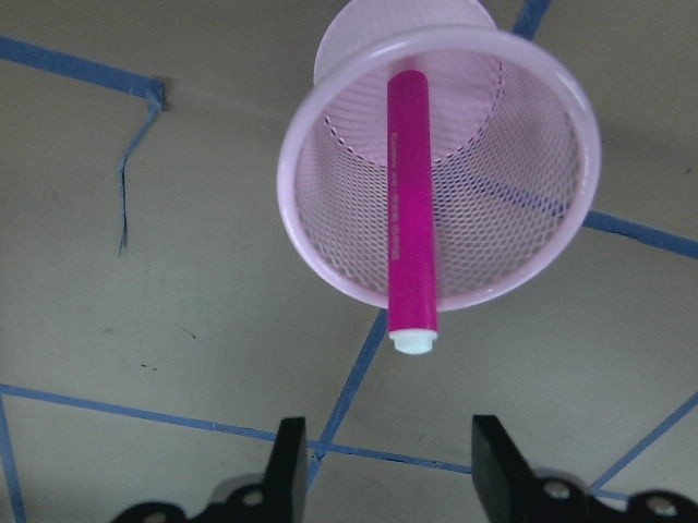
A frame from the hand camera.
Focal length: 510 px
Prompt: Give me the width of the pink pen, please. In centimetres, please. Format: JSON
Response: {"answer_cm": 1.4}

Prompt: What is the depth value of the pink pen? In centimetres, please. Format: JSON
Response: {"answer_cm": 15.0}

